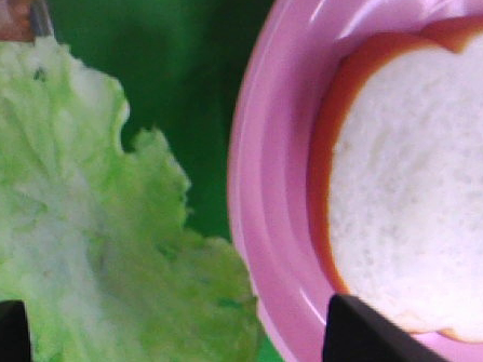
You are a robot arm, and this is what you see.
**Question:** To carry something from the lettuce at (70,218) over to the bread at (416,175), which direction in the camera image does the arm travel, right or left?
**Answer:** right

**Question:** Pulling the bread at (416,175) toward the side edge of the photo it's closest to: left or right?
**Answer:** right

